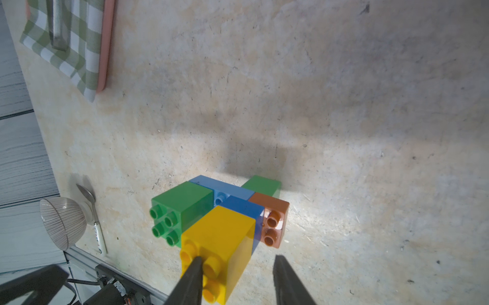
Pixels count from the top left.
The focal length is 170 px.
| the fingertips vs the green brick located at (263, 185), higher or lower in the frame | lower |
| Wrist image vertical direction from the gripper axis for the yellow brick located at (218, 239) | up |
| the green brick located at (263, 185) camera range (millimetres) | 173 |
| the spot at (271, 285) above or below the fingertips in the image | below |
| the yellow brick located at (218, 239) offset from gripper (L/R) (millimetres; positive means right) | -13 |
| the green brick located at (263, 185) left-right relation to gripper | right |
